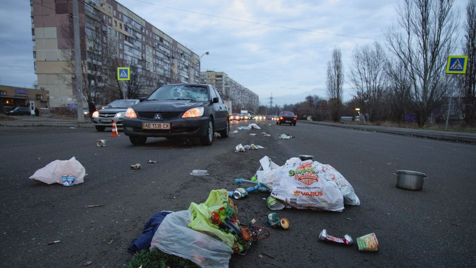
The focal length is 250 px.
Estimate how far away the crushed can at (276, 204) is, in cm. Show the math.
Endpoints: (266, 199), (283, 208)
Real span ≈ 18.7 cm
Span in the image = √((283 − 266)² + (208 − 199)²) = 19 px
Depth = focal length × real span / span in the image = 250 × 18.7 / 19 = 246.1 cm
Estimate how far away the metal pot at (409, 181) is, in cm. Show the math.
Endpoints: (395, 173), (426, 176)
Real span ≈ 39.4 cm
Span in the image = √((426 − 395)² + (176 − 173)²) = 31 px
Depth = focal length × real span / span in the image = 250 × 39.4 / 31 = 317.7 cm
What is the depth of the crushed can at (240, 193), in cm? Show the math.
Endpoints: (232, 193), (248, 193)
Real span ≈ 16.5 cm
Span in the image = 248 − 232 = 16 px
Depth = focal length × real span / span in the image = 250 × 16.5 / 16 = 257.8 cm
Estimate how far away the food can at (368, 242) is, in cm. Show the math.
Endpoints: (356, 241), (378, 241)
Real span ≈ 14.9 cm
Span in the image = 378 − 356 = 22 px
Depth = focal length × real span / span in the image = 250 × 14.9 / 22 = 169.3 cm
